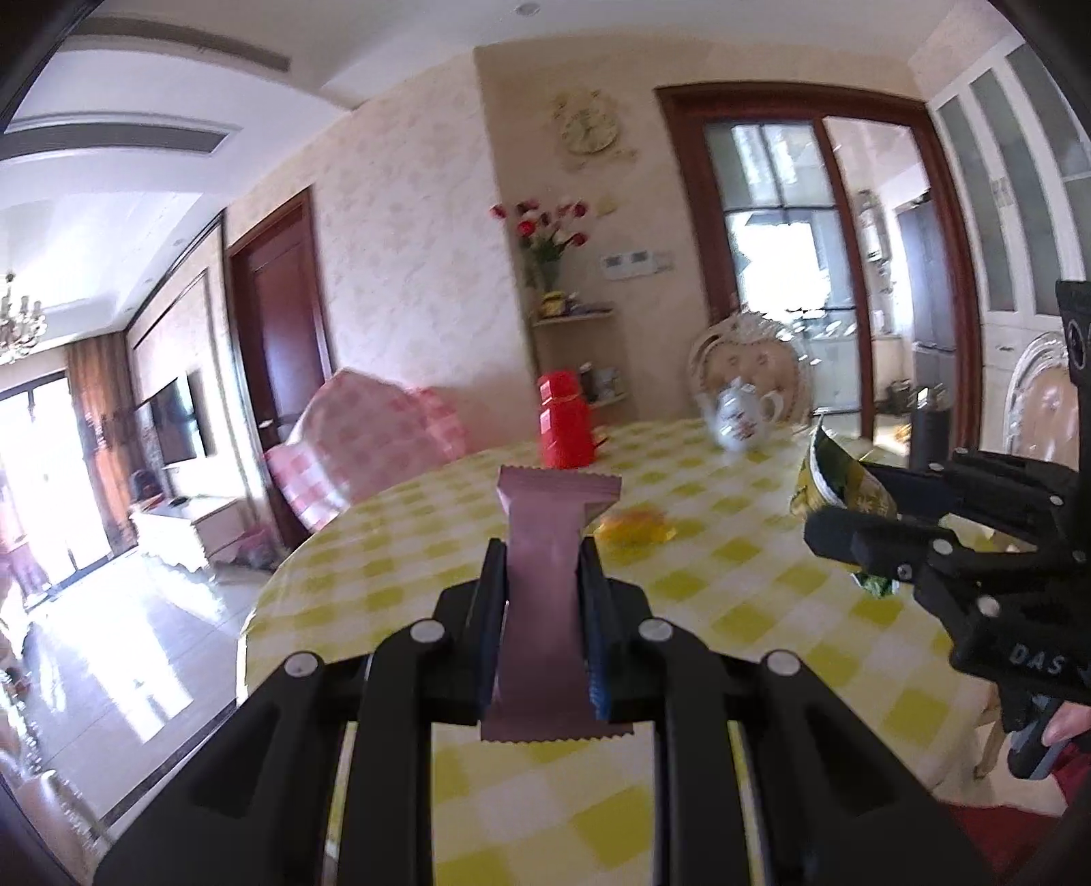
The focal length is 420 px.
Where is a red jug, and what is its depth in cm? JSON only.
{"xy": [563, 430], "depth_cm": 99.9}
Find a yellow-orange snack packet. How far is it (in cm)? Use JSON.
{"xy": [638, 529], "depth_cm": 59.5}
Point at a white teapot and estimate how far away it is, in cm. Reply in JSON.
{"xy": [740, 416], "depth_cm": 86.4}
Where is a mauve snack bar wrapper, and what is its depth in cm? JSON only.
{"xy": [546, 587], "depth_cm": 9.9}
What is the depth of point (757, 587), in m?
0.434
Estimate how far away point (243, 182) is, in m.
1.716
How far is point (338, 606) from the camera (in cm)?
53.4
